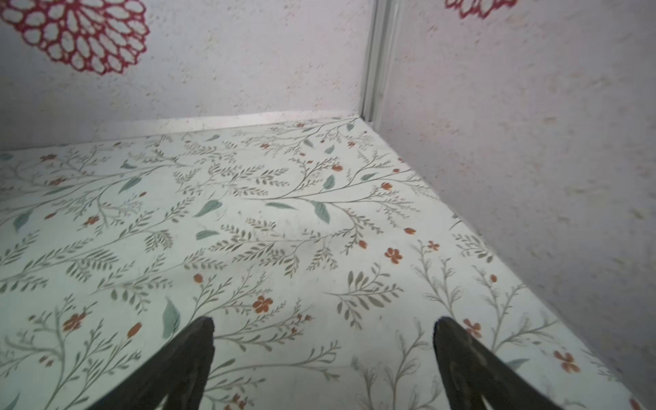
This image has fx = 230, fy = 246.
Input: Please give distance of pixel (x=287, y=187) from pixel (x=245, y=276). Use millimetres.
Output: Around 124 millimetres, point to point.
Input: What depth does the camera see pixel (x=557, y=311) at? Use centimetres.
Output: It's 23.9 centimetres away.
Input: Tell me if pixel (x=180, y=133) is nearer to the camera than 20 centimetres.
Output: no
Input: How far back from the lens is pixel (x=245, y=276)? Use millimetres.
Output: It's about 203 millimetres away.
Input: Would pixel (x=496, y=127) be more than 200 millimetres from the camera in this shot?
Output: yes
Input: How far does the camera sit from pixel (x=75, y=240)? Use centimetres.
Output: The depth is 22.4 centimetres.
